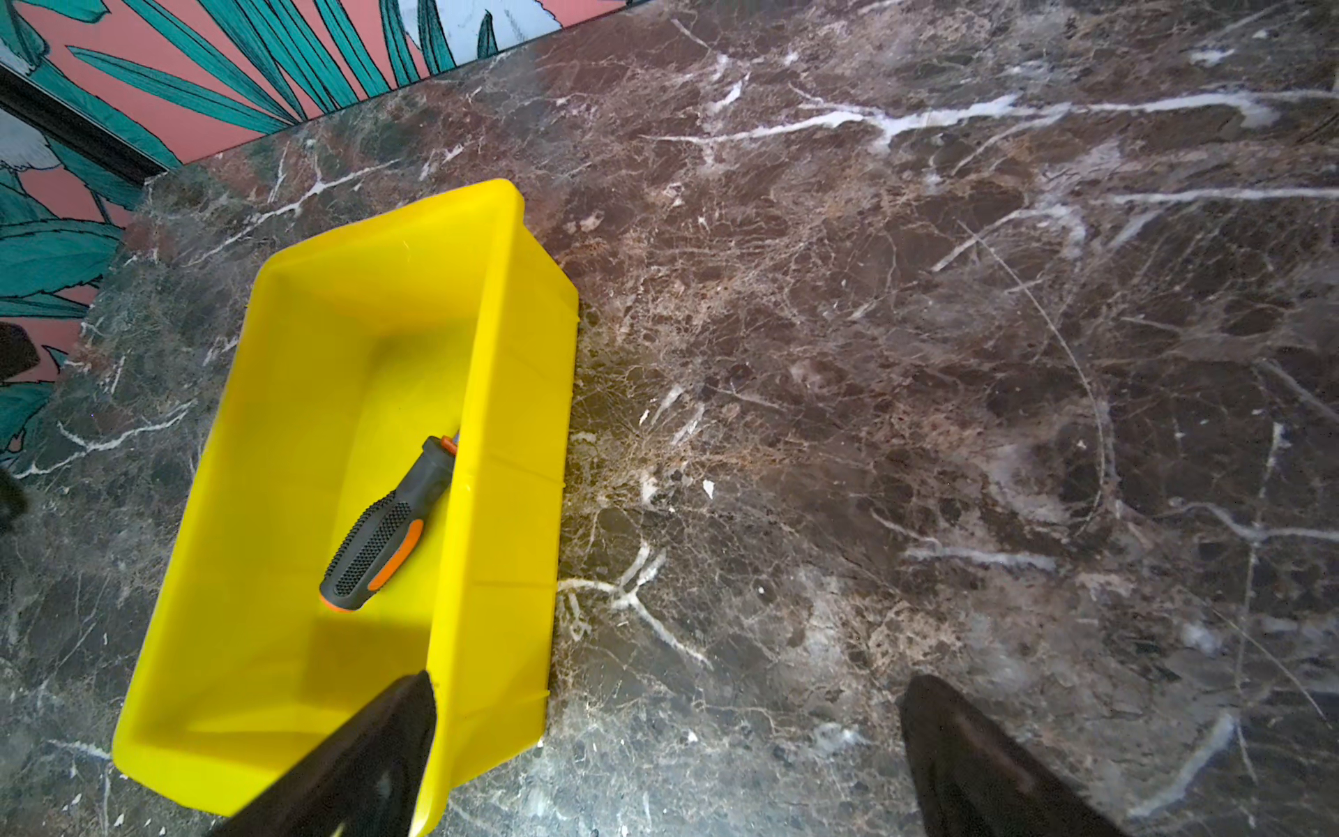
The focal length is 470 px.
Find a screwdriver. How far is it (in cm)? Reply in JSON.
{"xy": [383, 536], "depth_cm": 23.3}
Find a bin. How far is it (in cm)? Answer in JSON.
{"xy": [411, 326], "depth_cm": 29.2}
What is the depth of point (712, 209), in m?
0.256
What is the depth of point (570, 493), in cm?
24.0
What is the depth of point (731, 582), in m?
0.200
